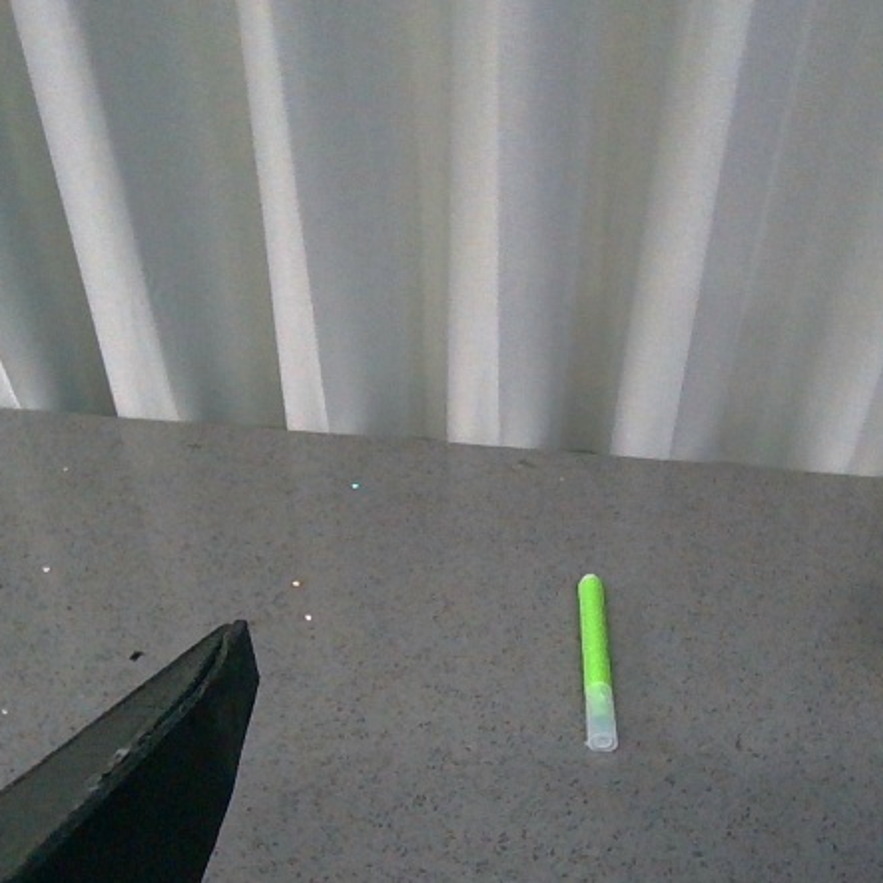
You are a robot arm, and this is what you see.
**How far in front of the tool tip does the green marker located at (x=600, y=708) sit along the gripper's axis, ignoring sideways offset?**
23.3 cm.

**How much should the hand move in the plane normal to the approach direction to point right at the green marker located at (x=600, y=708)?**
Right: 4.8 cm / down: 24.5 cm.

